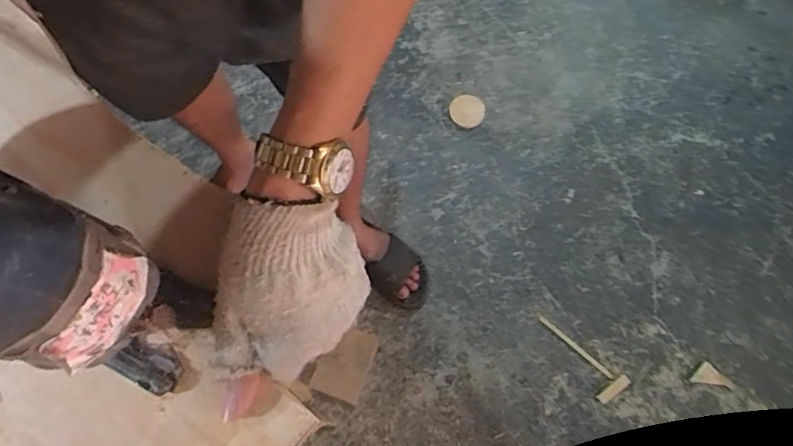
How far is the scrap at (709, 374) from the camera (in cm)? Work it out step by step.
Edges: (689, 379), (735, 387)
Physical span ~ 9.6 cm
Span in pixels = sqrt((735 - 689)**2 + (387 - 379)**2) = 47 px
Focal length ~ 550 px
Distance from the camera = focal length * physical span / span in pixels = 550 * 9.6 / 47 = 112.3 cm
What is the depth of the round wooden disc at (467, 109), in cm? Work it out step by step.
Edges: (448, 110), (486, 110)
Physical span ~ 9.0 cm
Span in pixels = 486 - 448 = 38 px
Distance from the camera = focal length * physical span / span in pixels = 550 * 9.0 / 38 = 130.3 cm
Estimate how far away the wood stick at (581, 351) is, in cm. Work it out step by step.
Edges: (538, 315), (613, 379)
Physical span ~ 20.4 cm
Span in pixels = sqrt((613 - 538)**2 + (379 - 315)**2) = 99 px
Distance from the camera = focal length * physical span / span in pixels = 550 * 20.4 / 99 = 113.3 cm
